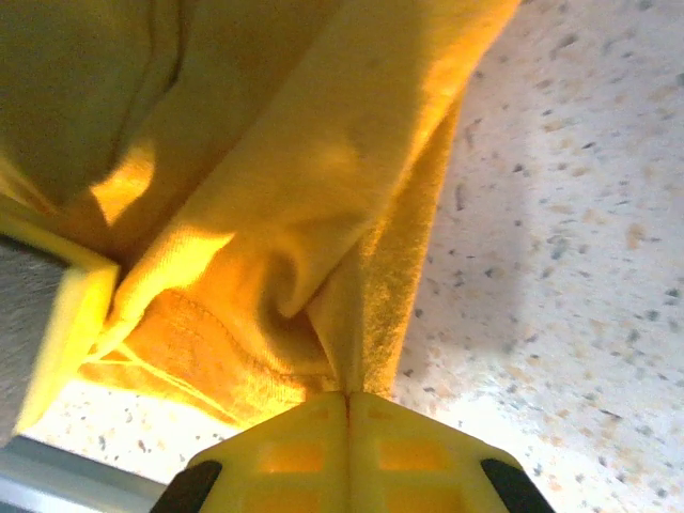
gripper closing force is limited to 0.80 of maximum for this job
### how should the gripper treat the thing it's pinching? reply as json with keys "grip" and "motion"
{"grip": "gentle but firm enough not to slip", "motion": "lift slowly so it doesn't snag or drop"}

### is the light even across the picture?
no, there are bright, washed-out patches next to darker shadowed areas.

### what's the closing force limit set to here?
it's set to 0.80 of maximum.

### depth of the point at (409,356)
4.3 in

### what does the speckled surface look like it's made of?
terrazzo or speckled stone

